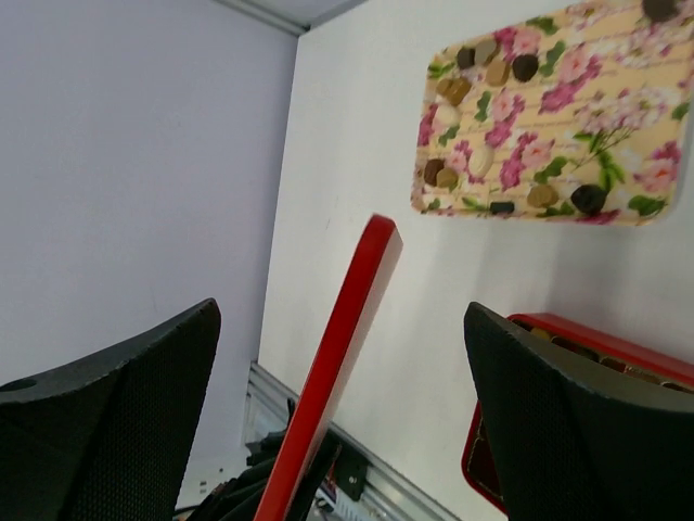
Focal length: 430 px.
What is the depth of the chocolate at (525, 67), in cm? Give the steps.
Actual span: about 2.8 cm
Edges: (525, 54), (525, 81)
Span in pixels = 81 - 54 = 27 px
Distance = focal length * actual span / span in pixels = 430 * 2.8 / 27 = 44.6 cm
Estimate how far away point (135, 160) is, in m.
0.75
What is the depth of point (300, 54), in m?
0.86
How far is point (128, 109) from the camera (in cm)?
73.1
